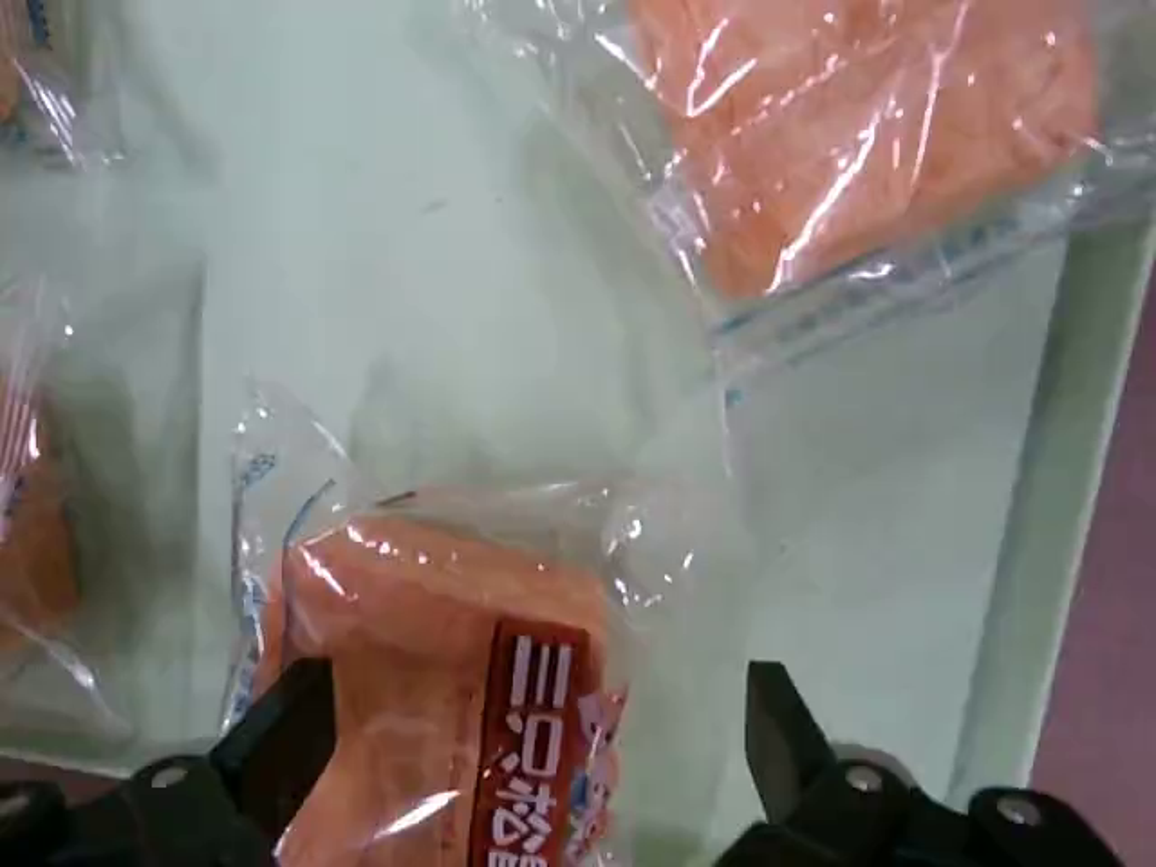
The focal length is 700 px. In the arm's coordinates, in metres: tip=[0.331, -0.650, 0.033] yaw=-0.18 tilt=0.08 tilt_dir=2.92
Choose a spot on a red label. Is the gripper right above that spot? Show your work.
Red label: pixel (531, 750)
Where the gripper would land: (544, 670)
Gap right in the picture ≈ 0.000 m
Gap up in the picture ≈ -0.007 m
Picture right, in the arm's axes = (cos(yaw), sin(yaw)) = (cos(-0.18), sin(-0.18)) = (0.984, -0.179)
Picture up, in the arm's axes = (-sin(yaw), cos(yaw)) = (0.179, 0.984)
Move = gap right * picture right + gap up * picture up = 0.000 * (0.984, -0.179) + (-0.007) * (0.179, 0.984) = (-0.001, -0.007) m
Target = tip + move = (0.331, -0.650) + (-0.001, -0.007) = (0.330, -0.657) m
Distance to move = sqrt((-0.001)^2 + (-0.007)^2) = 0.007 m
Lined up (within 0.02 m)? 0.007 < 0.02, so yes
